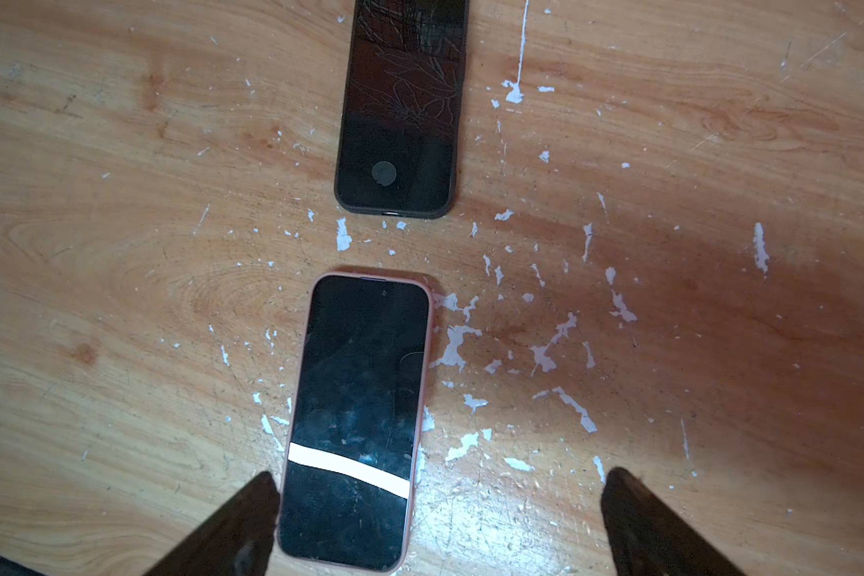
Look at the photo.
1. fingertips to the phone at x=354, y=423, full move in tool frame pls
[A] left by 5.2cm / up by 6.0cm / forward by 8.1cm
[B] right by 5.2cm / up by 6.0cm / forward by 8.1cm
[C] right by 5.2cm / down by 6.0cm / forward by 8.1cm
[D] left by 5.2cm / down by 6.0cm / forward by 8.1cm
[D]
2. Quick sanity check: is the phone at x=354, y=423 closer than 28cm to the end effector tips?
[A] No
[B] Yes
[B]
